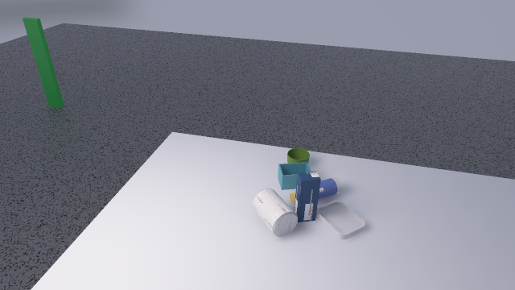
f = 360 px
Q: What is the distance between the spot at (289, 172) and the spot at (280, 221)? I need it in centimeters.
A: 26.2 centimeters
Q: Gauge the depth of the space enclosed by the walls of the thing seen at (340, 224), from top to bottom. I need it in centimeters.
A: 1.3 centimeters
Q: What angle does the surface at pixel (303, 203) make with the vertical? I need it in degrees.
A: 0°
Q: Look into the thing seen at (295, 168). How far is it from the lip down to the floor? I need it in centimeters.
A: 4.9 centimeters
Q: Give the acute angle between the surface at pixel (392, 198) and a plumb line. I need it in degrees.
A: 90°
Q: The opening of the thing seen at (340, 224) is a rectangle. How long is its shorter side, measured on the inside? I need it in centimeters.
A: 8.0 centimeters
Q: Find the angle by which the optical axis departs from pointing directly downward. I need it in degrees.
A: 59°
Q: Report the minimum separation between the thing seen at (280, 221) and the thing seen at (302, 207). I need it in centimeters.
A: 1.6 centimeters
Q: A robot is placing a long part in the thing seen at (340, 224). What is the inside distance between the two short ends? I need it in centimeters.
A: 10.5 centimeters
